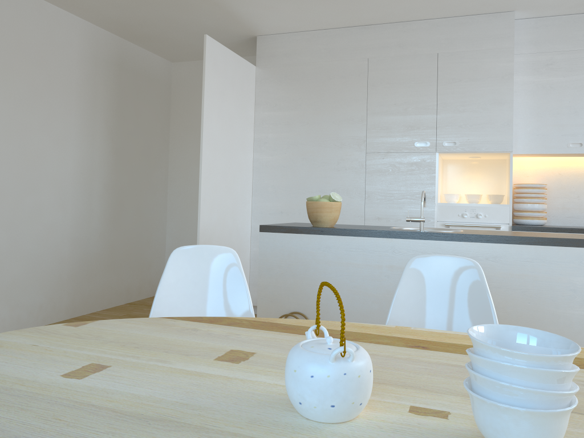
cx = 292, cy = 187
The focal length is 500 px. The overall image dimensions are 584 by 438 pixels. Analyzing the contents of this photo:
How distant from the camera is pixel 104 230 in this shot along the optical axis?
4.89 meters

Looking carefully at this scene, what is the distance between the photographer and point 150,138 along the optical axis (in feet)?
18.3

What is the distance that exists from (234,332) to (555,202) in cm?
402

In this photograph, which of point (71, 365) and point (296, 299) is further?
point (296, 299)

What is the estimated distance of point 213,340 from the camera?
125 centimetres

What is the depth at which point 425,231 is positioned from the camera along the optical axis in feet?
8.49

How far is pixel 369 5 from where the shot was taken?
13.5 ft

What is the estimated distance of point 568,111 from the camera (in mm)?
4136

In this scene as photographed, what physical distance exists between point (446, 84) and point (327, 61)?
1091 millimetres

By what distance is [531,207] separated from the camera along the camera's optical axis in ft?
14.1

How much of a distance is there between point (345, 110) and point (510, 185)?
1.53 m

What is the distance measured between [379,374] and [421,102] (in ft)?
11.9

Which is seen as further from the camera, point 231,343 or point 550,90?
point 550,90

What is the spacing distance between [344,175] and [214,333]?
3340 mm

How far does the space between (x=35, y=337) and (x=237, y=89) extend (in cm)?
352

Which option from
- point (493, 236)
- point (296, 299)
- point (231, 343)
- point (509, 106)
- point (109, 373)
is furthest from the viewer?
point (509, 106)

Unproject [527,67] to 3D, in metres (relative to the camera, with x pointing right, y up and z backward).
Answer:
(1.98, 1.01, -4.26)

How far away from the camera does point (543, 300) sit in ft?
7.72

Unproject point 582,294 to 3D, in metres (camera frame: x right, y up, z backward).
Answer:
(1.32, -0.49, -2.30)

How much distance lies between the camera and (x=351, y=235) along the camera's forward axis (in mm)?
2678

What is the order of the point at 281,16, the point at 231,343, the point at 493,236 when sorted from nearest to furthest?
the point at 231,343 < the point at 493,236 < the point at 281,16

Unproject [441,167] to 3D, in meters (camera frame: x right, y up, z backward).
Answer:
(1.39, 0.18, -4.70)

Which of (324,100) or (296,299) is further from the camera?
(324,100)
